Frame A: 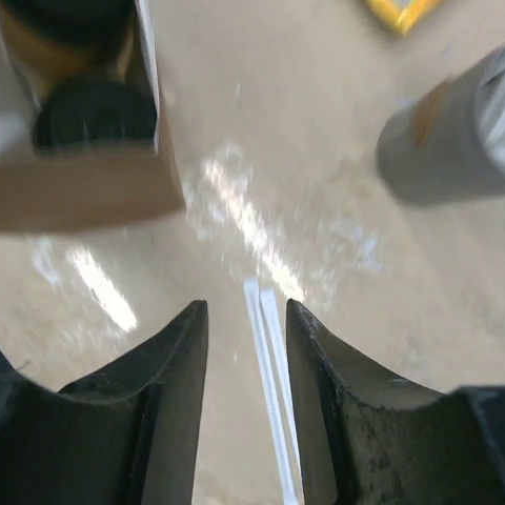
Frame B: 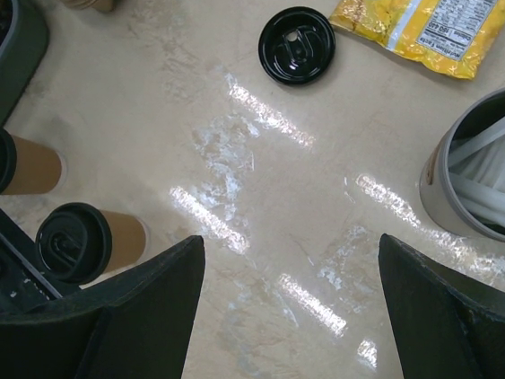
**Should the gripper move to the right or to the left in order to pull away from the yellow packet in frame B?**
left

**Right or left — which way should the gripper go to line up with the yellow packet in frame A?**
right

